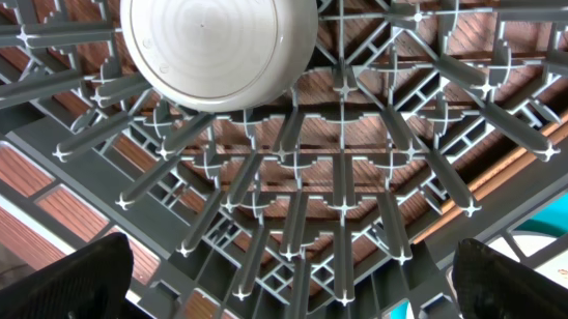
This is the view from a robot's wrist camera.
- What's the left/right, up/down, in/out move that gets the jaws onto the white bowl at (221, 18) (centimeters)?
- 3.8 centimetres to the left, 4.9 centimetres up, 11.3 centimetres forward
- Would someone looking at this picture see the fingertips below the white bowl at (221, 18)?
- yes
